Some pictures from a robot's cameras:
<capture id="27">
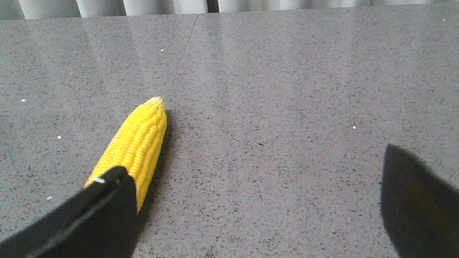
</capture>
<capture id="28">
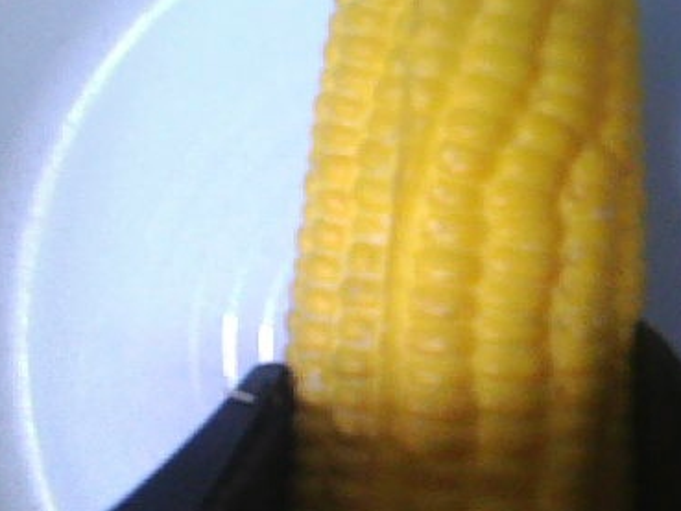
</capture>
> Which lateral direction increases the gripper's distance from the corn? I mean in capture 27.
right
